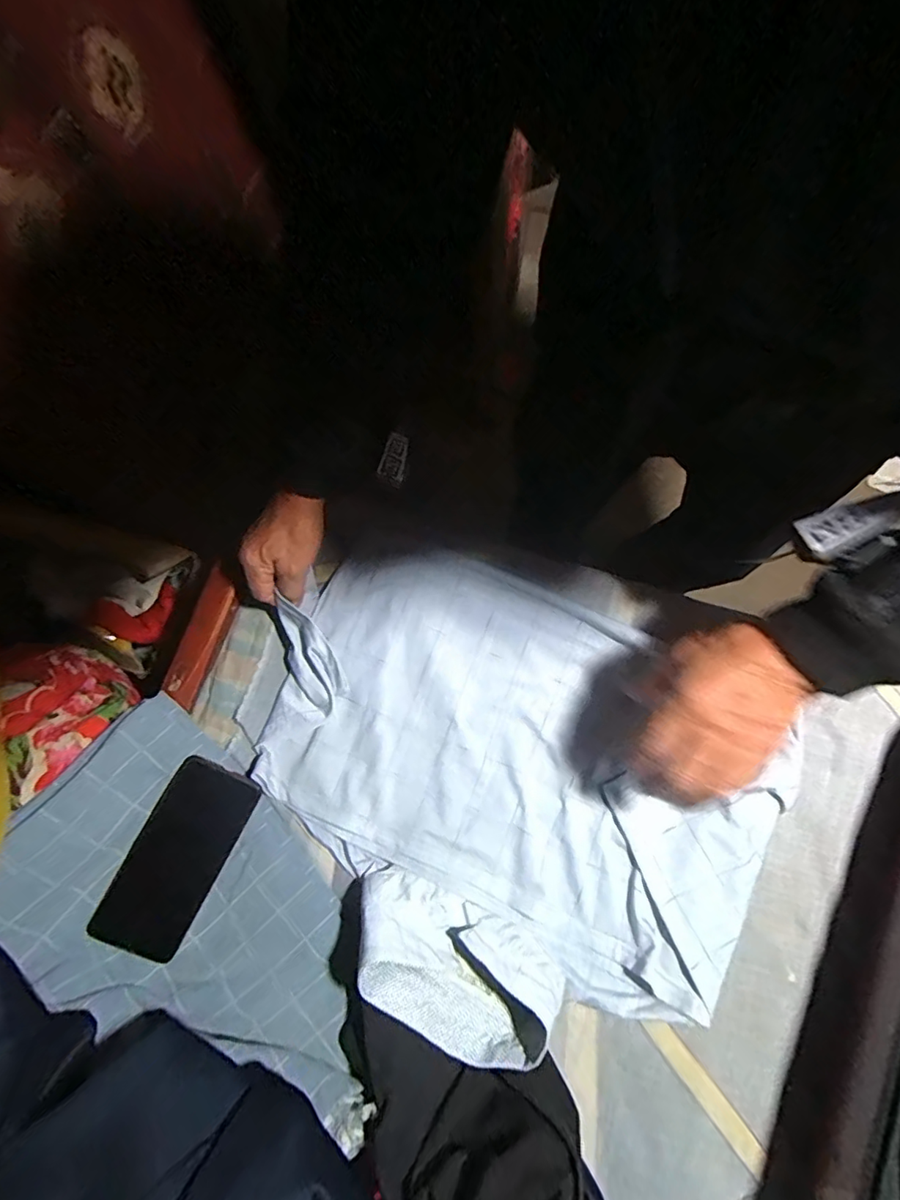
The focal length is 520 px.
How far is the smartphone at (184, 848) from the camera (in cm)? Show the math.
Opposite edges: (224, 768), (123, 951)
True size across the view ~ 19.3 cm
Size in the image = sqrt((224 - 123)**2 + (951 - 768)**2) = 209 px
Depth = focal length * true size / size in the image = 520 * 19.3 / 209 = 48.0 cm
